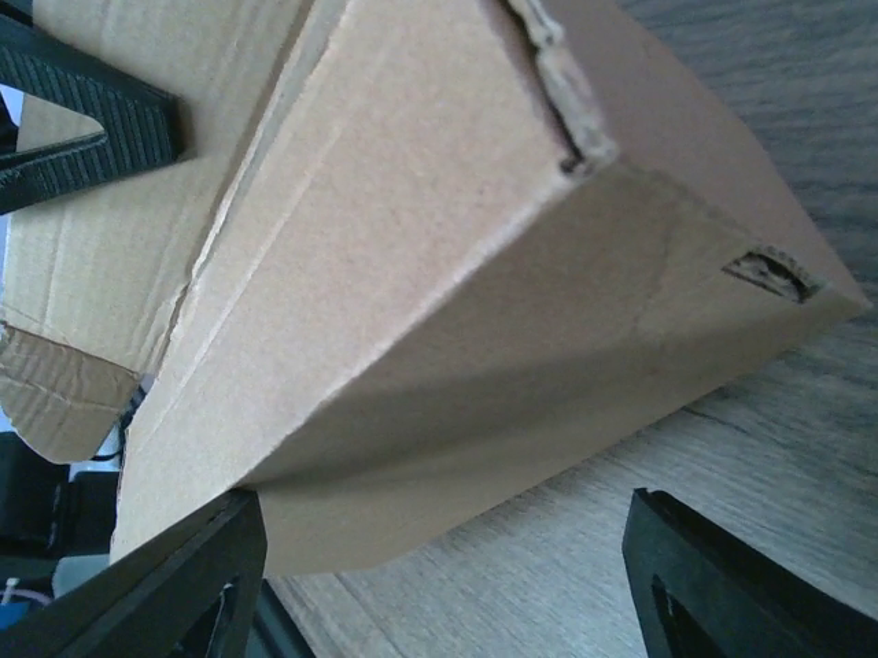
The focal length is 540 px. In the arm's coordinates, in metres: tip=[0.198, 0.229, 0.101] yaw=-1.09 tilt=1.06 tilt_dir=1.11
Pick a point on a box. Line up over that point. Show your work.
Box: pixel (489, 240)
Going straight down, the gripper lands at: (670, 522)
Gap right in the image ≈ 0.043 m (measured in the arm's xy plane; from this camera angle, the point appears left of the landing spot)
Gap up in the image ≈ 0.025 m
Image right, in the arm's axes = (cos(yaw), sin(yaw)) = (cos(-1.09), sin(-1.09)) = (0.462, -0.887)
Image up, in the arm's axes = (-sin(yaw), cos(yaw)) = (0.887, 0.462)
Move = gap right × image right + gap up × image up = 0.043 × (0.462, -0.887) + 0.025 × (0.887, 0.462) = (0.042, -0.027) m
New position = tip + move = (0.198, 0.229) + (0.042, -0.027) = (0.240, 0.202) m
Distance to move = √(0.042² + (-0.027)²) = 0.050 m
Lined up before moving (within 0.02 m)? 0.050 ≥ 0.02, so no
